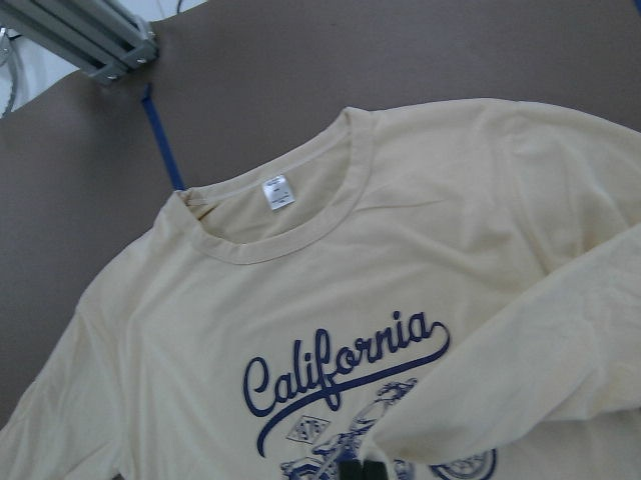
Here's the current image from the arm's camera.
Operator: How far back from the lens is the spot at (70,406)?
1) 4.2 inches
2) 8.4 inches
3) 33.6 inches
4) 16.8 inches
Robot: 4) 16.8 inches
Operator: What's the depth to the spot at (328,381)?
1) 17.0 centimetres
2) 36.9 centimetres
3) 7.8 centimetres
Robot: 2) 36.9 centimetres
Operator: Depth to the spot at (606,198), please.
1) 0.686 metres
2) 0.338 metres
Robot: 2) 0.338 metres
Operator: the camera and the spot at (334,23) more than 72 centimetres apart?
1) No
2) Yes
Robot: 1) No
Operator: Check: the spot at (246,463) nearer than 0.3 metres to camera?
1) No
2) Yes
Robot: 1) No
